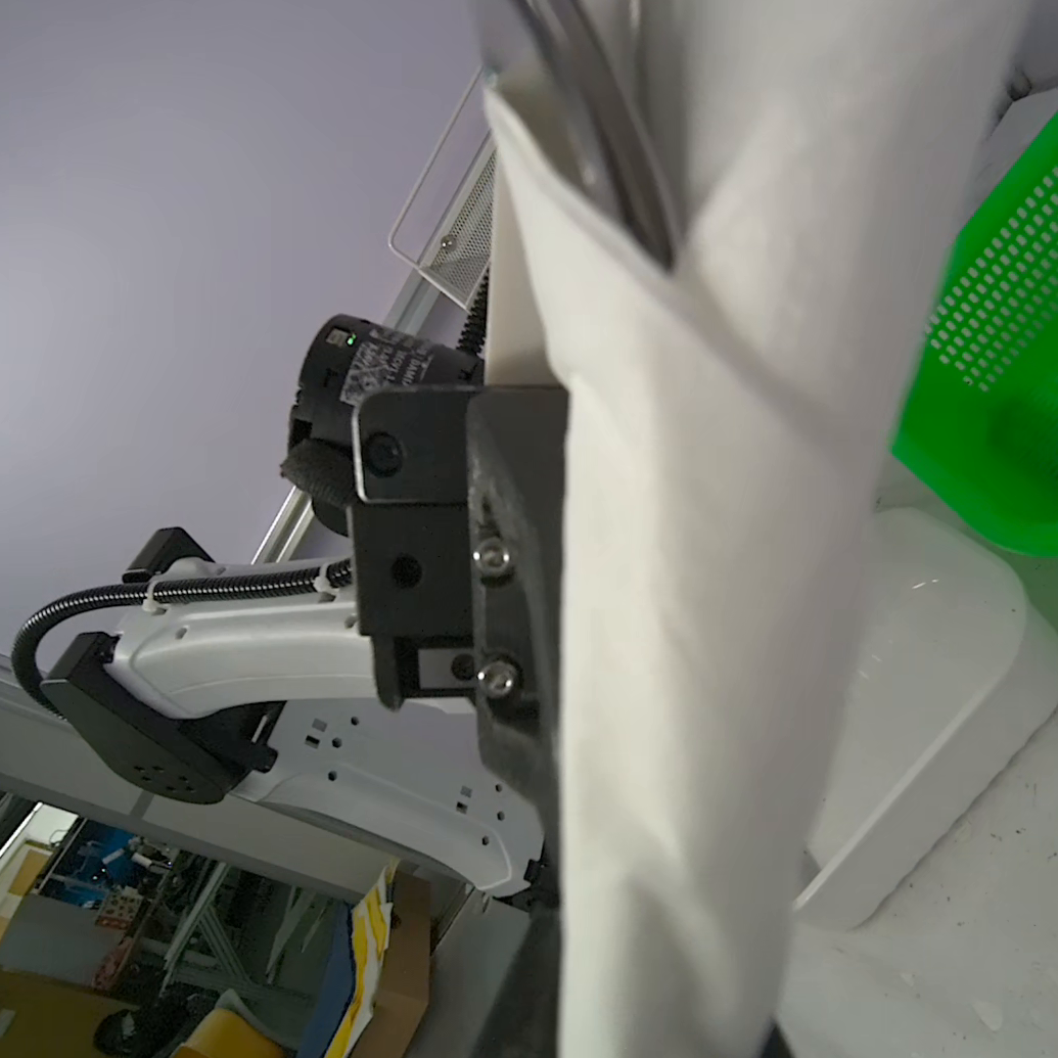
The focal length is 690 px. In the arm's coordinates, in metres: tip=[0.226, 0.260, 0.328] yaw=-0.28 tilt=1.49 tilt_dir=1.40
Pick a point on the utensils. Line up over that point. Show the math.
Utensils: at (585, 91)
Going straight down, the gripper lands: right of the image
Gap right in the image ≈ 0.071 m (as if seen from straight overhead; perspective puts the point's pixel left of the landing spot)
Gap up in the image ≈ 0.012 m
Image right, in the arm's axes = (cos(yaw), sin(yaw)) = (cos(-0.28), sin(-0.28)) = (0.961, -0.276)
Image up, in the arm's axes = (-sin(yaw), cos(yaw)) = (0.276, 0.961)
Move = gap right × image right + gap up × image up = 0.071 × (0.961, -0.276) + 0.012 × (0.276, 0.961) = (0.072, -0.008) m
New position = tip + move = (0.226, 0.260) + (0.072, -0.008) = (0.298, 0.252) m
Length of the move = √(0.072² + (-0.008)²) = 0.072 m
Lined up to begin with (within 0.02 m)? 0.072 ≥ 0.02, so no
